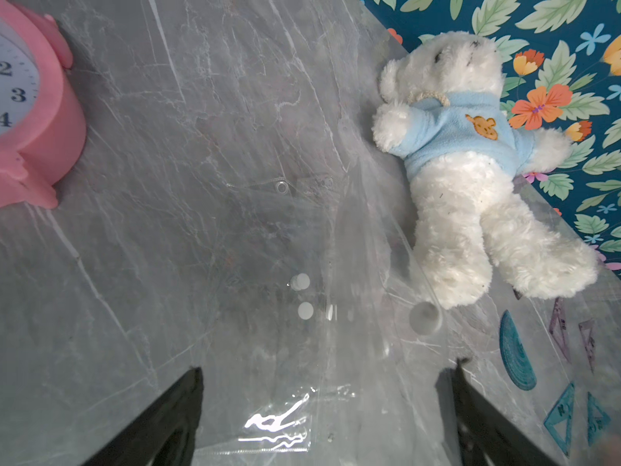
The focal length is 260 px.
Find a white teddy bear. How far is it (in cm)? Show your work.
Location: (440, 125)
Edges: (436, 36), (526, 295)
Size in the image = √((526 − 436)² + (295 − 36)²) = 274 px
Real size ≈ 28.3 cm
Depth = focal length × real size / size in the image = 260 × 28.3 / 274 = 26.9 cm
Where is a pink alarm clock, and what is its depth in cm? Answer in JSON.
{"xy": [26, 131], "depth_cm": 13.2}
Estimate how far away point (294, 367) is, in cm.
20.4
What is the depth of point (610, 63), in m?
0.367
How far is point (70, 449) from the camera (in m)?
0.137
